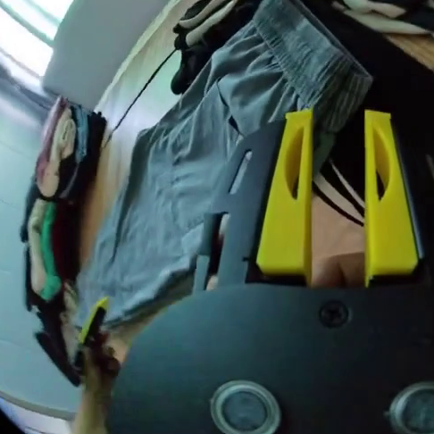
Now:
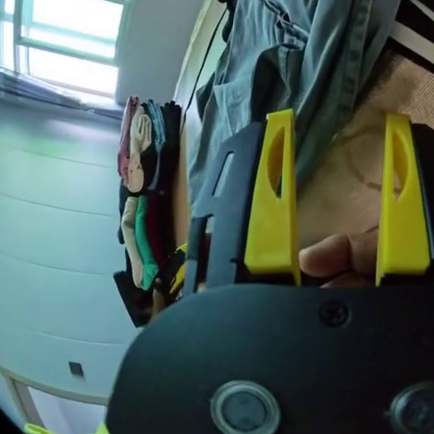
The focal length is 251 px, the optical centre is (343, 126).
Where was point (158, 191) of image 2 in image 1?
[68, 201]
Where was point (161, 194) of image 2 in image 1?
[70, 205]
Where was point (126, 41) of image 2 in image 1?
[70, 26]
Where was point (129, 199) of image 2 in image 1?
[39, 202]
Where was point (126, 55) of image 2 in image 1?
[65, 41]
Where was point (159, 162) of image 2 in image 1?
[75, 174]
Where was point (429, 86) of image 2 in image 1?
[331, 215]
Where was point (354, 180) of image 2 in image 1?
hidden
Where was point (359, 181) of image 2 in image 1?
hidden
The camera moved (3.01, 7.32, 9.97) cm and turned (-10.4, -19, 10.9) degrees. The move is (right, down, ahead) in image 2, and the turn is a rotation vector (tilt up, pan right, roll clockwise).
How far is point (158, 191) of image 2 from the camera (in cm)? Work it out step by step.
Same point in image 1: (68, 201)
Lens distortion: too large to triangulate
Depth ≈ 108.8 cm
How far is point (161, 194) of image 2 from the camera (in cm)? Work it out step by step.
Same point in image 1: (70, 205)
Lens distortion: too large to triangulate
Depth ≈ 110.6 cm
